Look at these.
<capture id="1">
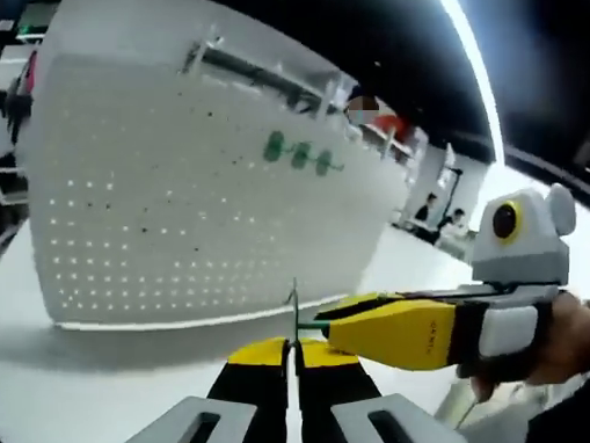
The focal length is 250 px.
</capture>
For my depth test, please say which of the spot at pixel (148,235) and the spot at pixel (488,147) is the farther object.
spot at pixel (488,147)
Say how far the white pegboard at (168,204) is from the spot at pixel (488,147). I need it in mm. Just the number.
5697
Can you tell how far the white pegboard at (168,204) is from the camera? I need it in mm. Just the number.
278
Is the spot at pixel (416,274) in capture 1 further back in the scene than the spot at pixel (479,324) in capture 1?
yes
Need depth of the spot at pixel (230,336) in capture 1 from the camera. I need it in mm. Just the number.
386
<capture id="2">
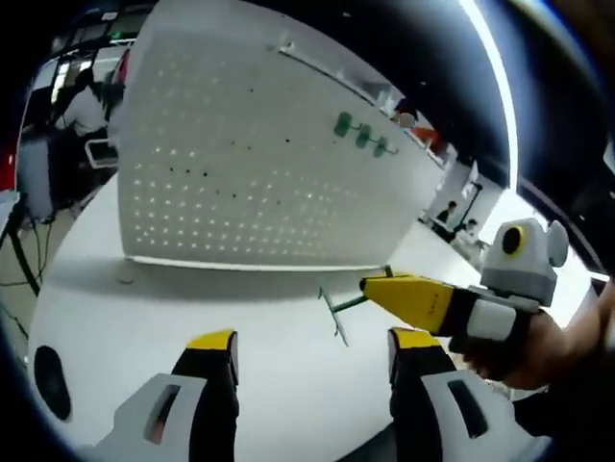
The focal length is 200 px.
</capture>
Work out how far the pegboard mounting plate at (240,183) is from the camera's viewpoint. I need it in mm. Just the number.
287
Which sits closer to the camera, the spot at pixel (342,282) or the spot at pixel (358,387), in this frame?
spot at pixel (358,387)
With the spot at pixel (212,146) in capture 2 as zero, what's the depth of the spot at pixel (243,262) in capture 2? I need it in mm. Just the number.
150
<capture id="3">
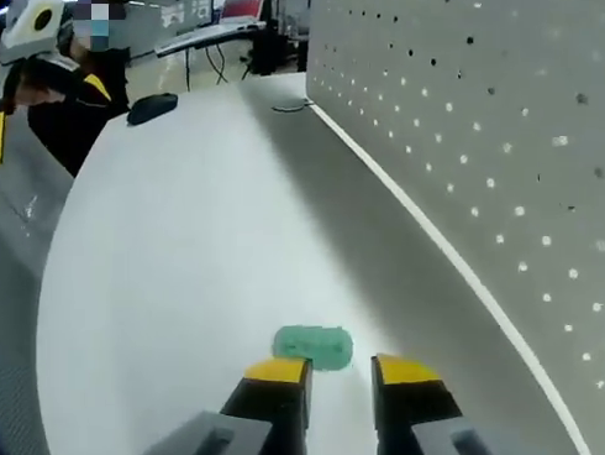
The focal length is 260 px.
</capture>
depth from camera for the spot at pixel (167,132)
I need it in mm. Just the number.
329
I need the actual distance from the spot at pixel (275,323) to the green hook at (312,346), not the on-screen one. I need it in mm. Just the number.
29
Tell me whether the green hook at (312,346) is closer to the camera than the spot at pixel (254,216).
yes
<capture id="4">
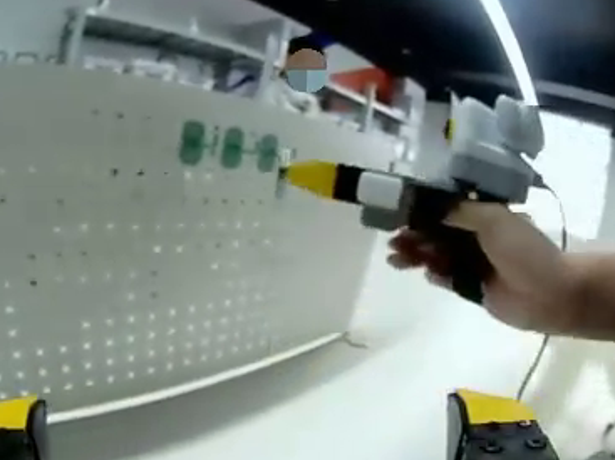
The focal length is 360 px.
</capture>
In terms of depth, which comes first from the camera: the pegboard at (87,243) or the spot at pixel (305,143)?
pegboard at (87,243)
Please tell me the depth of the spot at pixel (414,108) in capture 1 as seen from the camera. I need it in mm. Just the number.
3727
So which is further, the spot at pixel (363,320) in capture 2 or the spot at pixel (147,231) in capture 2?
spot at pixel (363,320) in capture 2
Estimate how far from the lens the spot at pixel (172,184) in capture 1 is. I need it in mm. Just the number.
271
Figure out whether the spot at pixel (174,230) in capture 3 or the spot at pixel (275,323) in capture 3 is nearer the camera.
spot at pixel (275,323) in capture 3
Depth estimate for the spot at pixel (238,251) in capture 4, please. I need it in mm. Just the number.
420
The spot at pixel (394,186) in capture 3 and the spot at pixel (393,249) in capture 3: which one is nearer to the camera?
spot at pixel (393,249) in capture 3
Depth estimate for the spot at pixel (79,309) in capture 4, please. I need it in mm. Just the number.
287
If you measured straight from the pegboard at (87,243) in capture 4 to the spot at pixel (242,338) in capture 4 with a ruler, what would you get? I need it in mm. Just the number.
260
